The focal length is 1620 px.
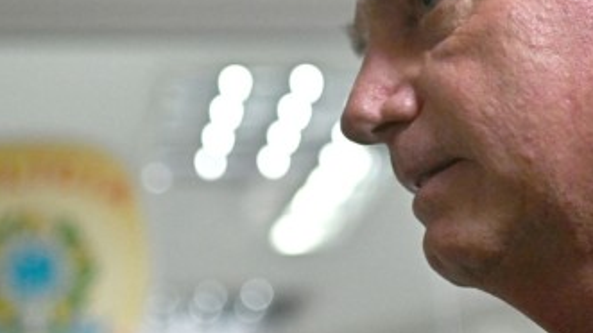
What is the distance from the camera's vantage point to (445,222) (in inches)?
40.2

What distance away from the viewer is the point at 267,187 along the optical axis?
3853 mm

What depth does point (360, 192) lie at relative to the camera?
3.88 metres

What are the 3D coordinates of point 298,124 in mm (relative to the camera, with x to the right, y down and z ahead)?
(4, -95, 3676)

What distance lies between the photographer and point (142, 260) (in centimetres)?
363

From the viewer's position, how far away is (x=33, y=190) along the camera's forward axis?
3577 mm

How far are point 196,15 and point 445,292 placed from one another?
1070 millimetres

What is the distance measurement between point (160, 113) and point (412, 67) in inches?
101

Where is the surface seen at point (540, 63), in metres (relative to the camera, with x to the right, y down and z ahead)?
(0.15, -0.06, 1.01)

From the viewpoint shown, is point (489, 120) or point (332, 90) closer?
point (489, 120)

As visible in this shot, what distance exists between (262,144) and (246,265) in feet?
1.05

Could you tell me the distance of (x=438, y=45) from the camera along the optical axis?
1.05 metres

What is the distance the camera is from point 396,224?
12.8 feet

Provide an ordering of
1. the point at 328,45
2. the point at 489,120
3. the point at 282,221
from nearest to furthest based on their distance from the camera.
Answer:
the point at 489,120, the point at 328,45, the point at 282,221

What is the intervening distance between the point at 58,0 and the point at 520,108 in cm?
213

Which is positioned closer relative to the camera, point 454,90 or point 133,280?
point 454,90

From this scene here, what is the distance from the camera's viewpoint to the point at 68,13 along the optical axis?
307 cm

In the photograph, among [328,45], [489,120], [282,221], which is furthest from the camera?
[282,221]

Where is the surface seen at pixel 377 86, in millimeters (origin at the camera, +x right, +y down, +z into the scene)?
(53, -52, 1062)

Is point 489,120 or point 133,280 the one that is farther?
point 133,280

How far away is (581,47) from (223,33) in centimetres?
223

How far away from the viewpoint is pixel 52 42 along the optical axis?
3.18 meters

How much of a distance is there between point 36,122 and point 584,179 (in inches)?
107
